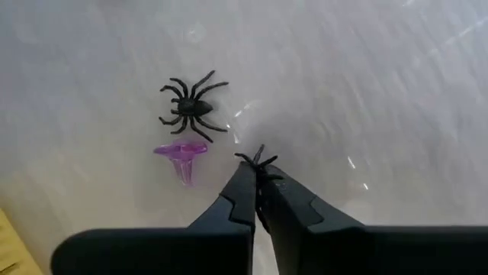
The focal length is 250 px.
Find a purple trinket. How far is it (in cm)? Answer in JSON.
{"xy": [181, 153], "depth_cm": 11.1}
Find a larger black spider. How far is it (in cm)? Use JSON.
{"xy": [191, 107], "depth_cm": 10.7}
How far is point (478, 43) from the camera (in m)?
0.087
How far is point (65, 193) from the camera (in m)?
0.126
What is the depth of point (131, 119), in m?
0.114
